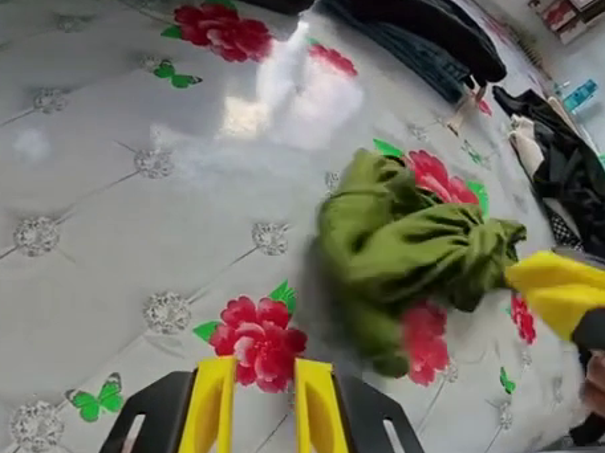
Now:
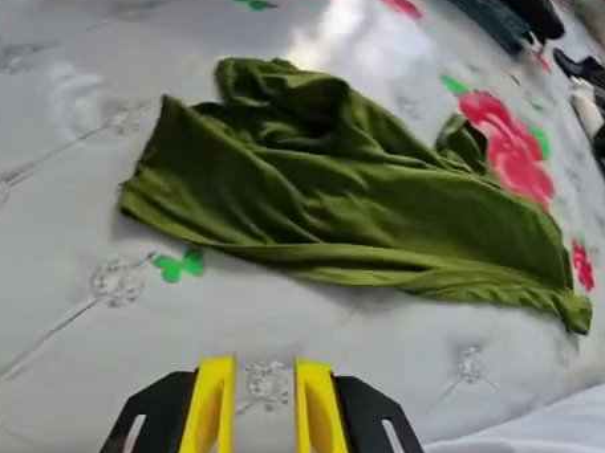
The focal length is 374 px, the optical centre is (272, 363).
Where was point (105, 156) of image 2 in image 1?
[19, 283]
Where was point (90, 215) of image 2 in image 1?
[7, 351]
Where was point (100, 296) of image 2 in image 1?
[22, 441]
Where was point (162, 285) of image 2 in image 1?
[82, 424]
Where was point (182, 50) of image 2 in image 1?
[99, 145]
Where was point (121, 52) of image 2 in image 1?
[33, 151]
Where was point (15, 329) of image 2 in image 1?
out of view
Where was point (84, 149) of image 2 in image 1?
out of view
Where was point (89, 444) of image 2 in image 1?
out of view
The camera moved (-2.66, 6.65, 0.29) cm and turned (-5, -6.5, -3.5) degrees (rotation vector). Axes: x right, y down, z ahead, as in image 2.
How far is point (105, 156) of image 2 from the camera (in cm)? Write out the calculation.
Same point in image 1: (19, 283)
Lens distortion: too large to triangulate
Depth ≈ 24.1 cm
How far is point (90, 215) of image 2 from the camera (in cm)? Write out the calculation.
Same point in image 1: (7, 351)
Lens distortion: too large to triangulate
Depth ≈ 23.4 cm
